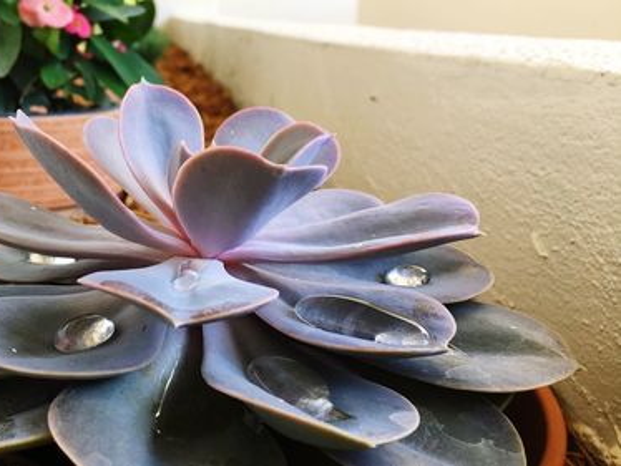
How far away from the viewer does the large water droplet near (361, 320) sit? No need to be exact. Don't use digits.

Twenty-seven centimetres.

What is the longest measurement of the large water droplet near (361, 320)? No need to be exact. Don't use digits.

Four centimetres.

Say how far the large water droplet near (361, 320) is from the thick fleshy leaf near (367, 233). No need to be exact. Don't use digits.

Five centimetres.

